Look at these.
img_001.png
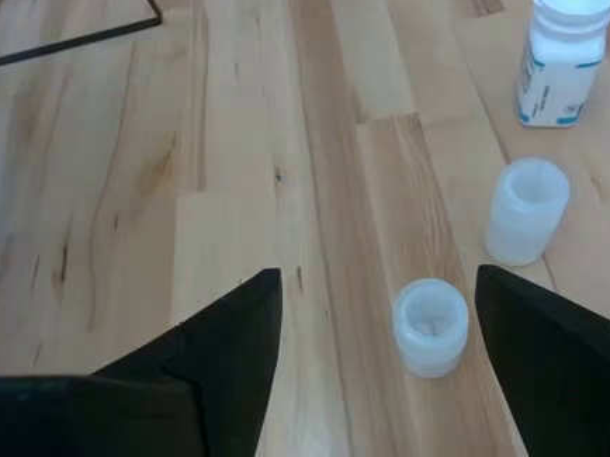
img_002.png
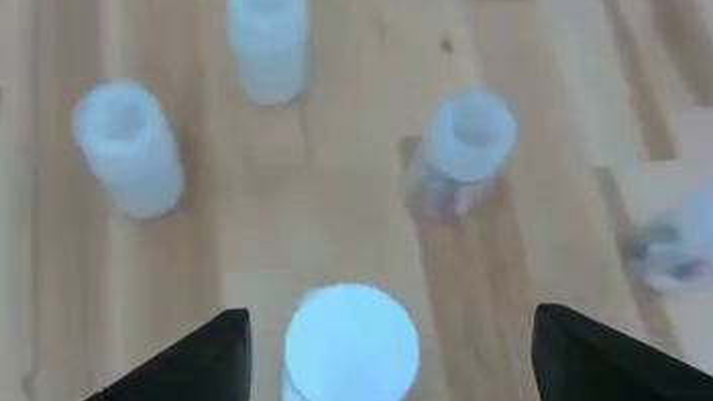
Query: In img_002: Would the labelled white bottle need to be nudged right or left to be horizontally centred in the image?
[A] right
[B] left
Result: [A] right
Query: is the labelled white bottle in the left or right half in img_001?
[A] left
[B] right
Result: [B] right
